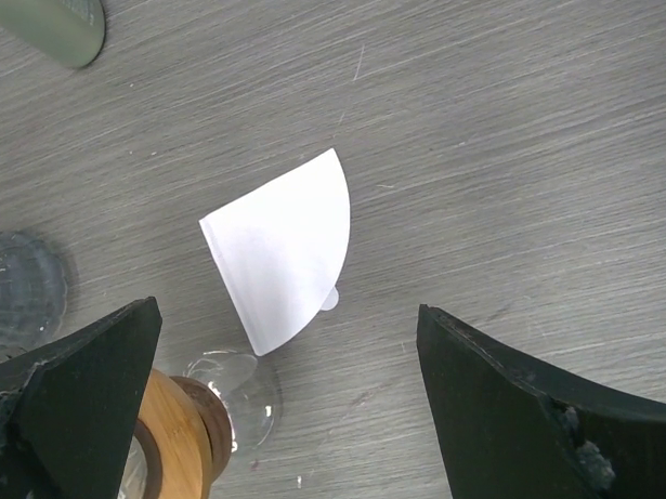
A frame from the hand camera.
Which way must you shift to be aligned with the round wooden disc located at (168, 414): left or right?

left

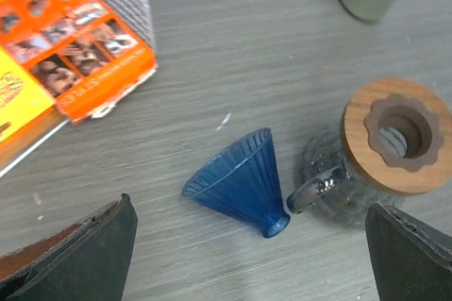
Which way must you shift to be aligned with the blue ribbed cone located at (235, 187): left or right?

left

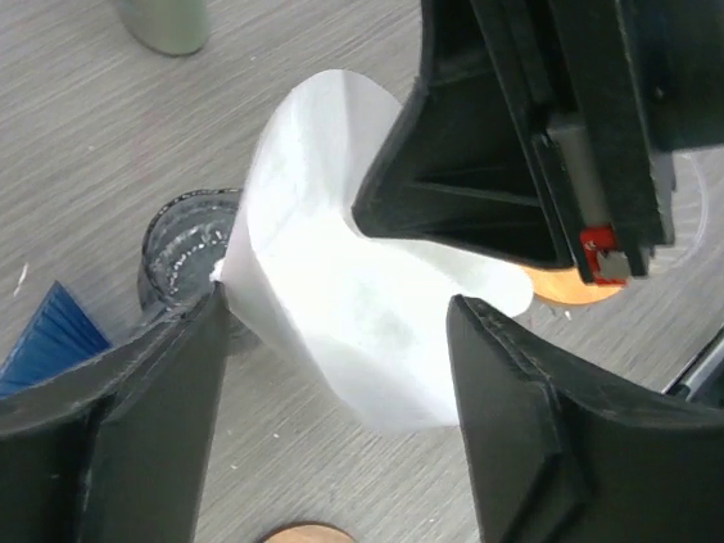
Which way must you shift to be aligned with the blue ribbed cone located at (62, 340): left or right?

left

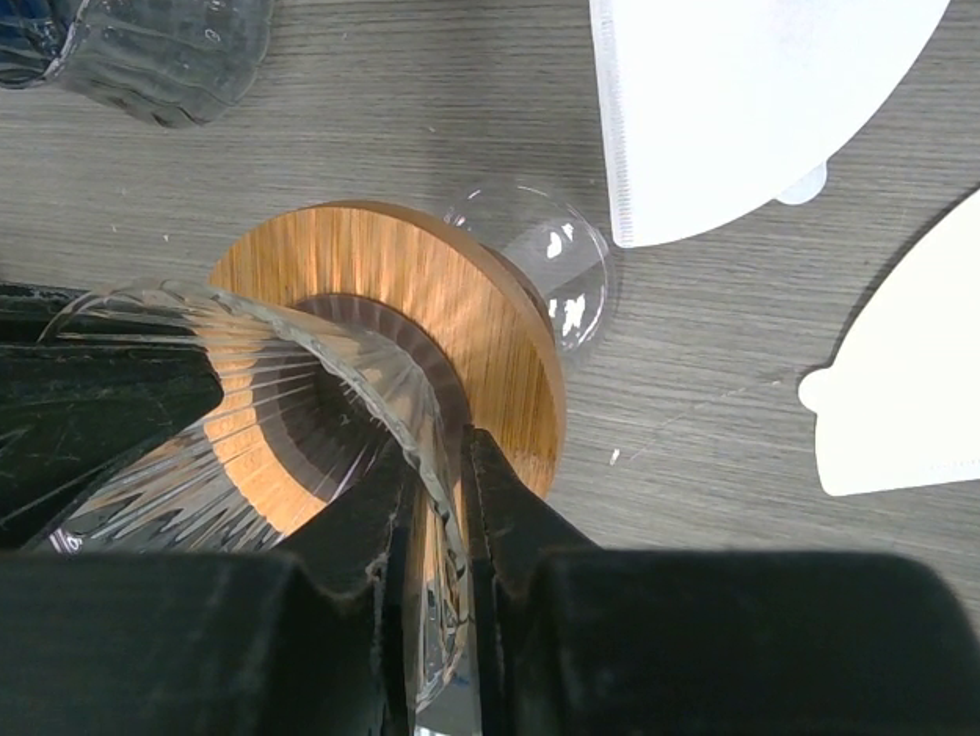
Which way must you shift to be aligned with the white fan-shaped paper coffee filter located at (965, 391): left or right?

right

